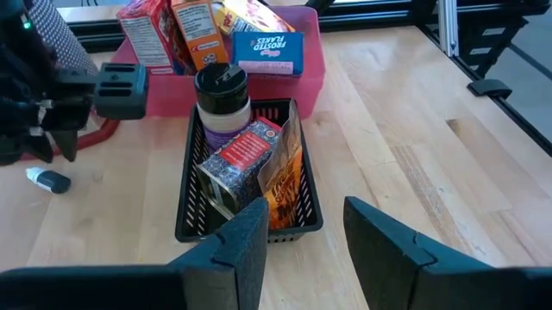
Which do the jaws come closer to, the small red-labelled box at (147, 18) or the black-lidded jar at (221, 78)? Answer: the black-lidded jar
